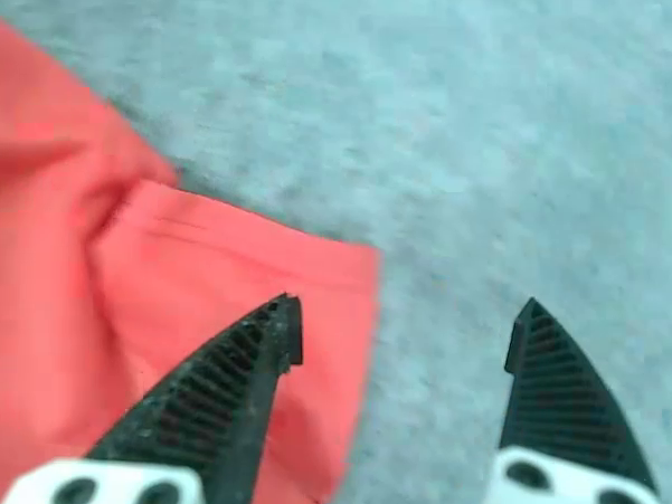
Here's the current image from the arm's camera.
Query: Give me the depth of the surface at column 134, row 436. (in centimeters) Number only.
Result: 8.4
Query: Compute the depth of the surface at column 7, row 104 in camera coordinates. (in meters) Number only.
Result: 0.165
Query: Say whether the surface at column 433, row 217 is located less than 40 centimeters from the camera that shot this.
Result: Yes
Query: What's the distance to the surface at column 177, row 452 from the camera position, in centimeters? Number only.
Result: 8.2
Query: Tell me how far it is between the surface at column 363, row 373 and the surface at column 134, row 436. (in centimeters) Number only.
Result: 13.7
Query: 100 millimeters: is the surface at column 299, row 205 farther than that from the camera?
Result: Yes
